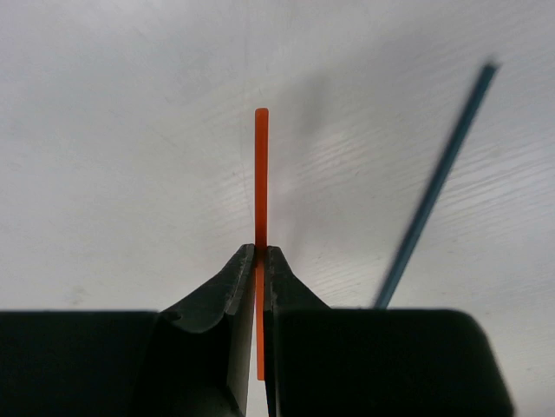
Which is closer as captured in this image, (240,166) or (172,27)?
(172,27)

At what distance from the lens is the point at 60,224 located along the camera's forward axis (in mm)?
185

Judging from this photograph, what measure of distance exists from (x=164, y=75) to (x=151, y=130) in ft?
0.085

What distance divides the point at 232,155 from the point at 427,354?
0.135 metres

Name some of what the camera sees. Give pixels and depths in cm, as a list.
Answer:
- dark blue stick (434, 186): 16.2 cm

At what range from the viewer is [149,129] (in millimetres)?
149

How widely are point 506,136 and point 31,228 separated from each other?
244mm

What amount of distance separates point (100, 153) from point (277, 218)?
9.1cm

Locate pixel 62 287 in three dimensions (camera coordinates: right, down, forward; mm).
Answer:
(-138, 48, 218)

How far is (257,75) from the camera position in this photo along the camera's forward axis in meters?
0.134

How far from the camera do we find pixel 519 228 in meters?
0.176

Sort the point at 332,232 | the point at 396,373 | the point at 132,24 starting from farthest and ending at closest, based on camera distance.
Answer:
the point at 332,232
the point at 132,24
the point at 396,373

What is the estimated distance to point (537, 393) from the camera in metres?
0.283

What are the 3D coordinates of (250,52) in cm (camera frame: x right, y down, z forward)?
(-0.9, -6.1, 12.9)

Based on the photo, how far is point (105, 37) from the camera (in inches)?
4.99

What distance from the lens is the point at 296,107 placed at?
141 millimetres

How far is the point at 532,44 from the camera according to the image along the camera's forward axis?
123 mm

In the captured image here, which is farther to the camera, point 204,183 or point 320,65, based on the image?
point 204,183
